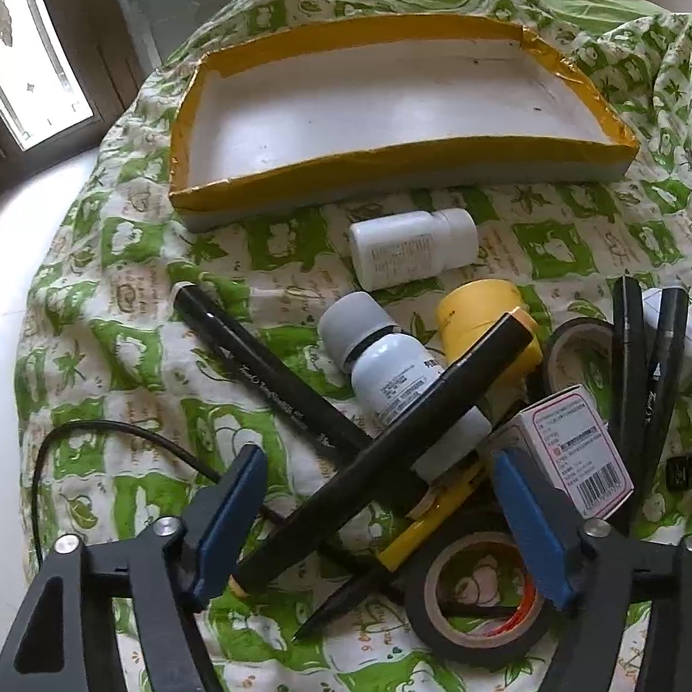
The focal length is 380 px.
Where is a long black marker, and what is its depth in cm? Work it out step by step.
Pixel: (386, 453)
Endpoints: (373, 440), (398, 468)
Span in pixels = √((398 − 373)² + (468 − 440)²) = 38 px
True span ≈ 1.2 cm
Depth = focal length × true span ÷ span in pixels = 380 × 1.2 ÷ 38 = 12.0 cm
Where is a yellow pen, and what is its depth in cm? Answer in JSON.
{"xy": [428, 521], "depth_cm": 13.1}
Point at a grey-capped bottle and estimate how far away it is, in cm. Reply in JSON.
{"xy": [398, 380], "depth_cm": 13.5}
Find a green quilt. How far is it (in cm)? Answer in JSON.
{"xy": [661, 221], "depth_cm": 20.6}
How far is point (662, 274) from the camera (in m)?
0.189
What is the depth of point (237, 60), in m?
0.232
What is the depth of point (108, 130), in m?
1.017
